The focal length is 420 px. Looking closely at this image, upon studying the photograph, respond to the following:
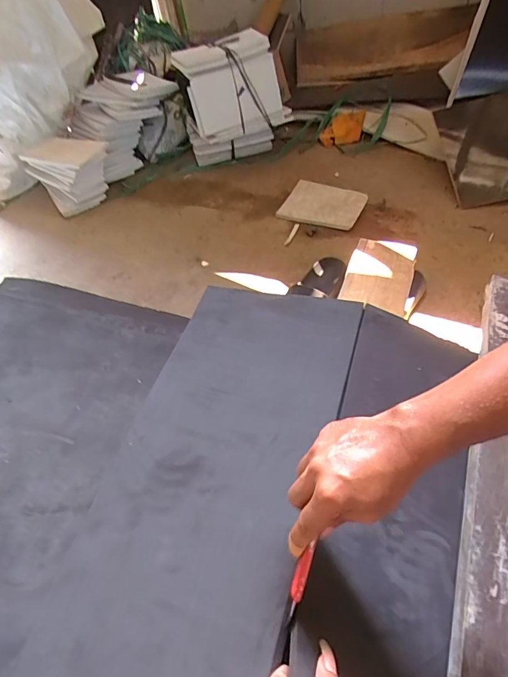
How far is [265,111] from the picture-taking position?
4.242ft

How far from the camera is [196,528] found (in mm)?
494

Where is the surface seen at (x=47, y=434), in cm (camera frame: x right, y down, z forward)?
(-35.9, 16.7, 73.1)

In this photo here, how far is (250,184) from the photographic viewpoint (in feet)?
4.389

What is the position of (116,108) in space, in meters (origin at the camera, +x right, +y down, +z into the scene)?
(-0.427, -0.714, 1.304)

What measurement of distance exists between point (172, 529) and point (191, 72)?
1181 mm

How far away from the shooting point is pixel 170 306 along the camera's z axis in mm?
1036

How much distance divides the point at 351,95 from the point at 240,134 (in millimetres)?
624

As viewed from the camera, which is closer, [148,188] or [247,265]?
[247,265]

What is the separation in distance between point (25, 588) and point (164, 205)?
105.6 centimetres

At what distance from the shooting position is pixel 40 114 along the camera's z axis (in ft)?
4.274

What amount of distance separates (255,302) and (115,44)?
3.986ft

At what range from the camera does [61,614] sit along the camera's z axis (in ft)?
1.606

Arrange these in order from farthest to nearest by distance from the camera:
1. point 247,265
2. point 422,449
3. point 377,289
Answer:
point 247,265 > point 377,289 > point 422,449

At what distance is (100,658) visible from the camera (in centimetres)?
44.7

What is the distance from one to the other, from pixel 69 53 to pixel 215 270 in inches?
31.02

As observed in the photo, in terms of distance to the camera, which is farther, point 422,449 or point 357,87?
point 357,87

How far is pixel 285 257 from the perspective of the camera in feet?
3.721

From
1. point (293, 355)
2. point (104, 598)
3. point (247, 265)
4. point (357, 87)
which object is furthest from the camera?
point (357, 87)

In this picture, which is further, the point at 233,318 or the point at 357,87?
the point at 357,87

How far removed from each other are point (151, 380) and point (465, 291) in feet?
2.348

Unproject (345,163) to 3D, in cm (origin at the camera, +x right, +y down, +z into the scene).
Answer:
(29.4, -56.6, 135.8)

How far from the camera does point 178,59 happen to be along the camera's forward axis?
120.0cm
